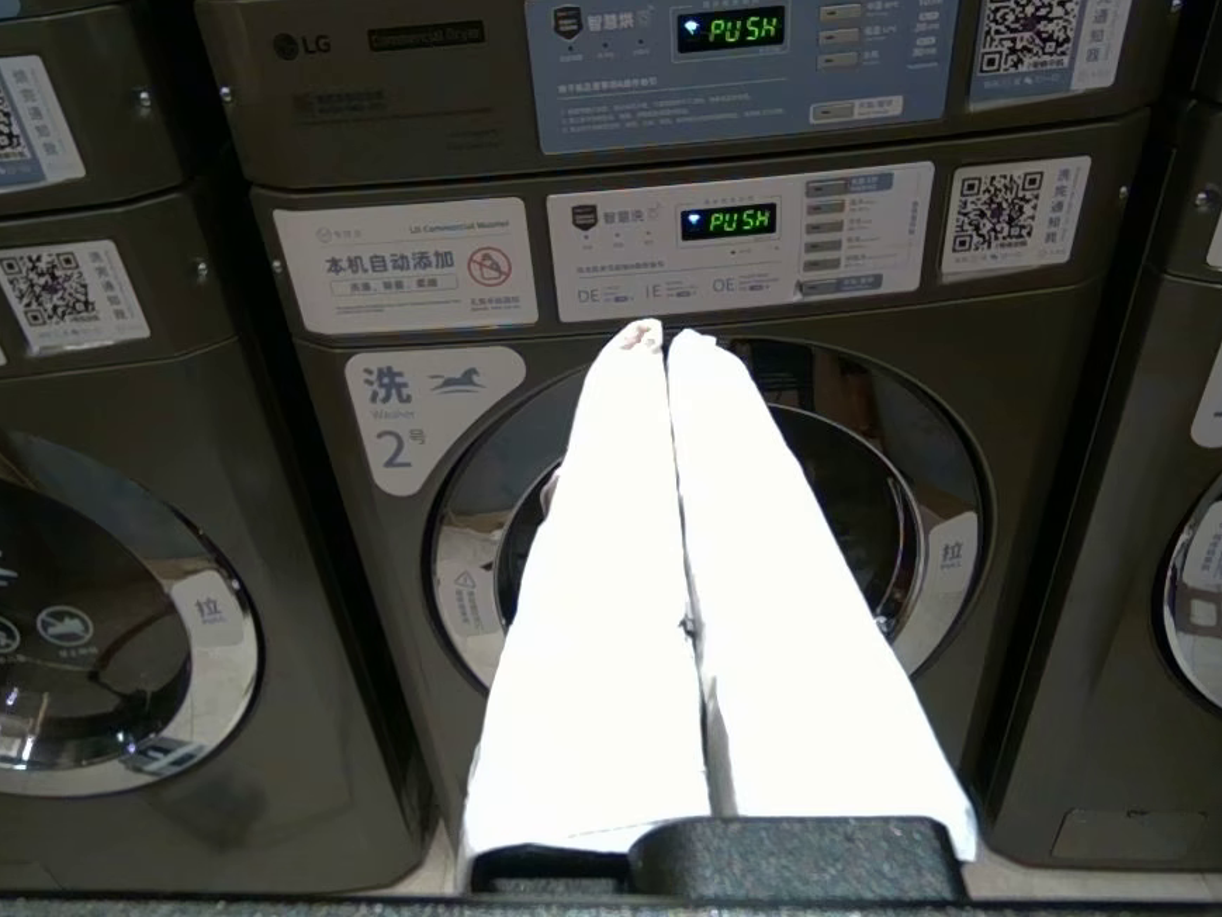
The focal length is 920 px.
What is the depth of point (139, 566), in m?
0.902
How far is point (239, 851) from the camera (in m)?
1.188
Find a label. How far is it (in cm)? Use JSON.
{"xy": [401, 267], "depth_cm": 70.8}
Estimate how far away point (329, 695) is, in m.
1.046
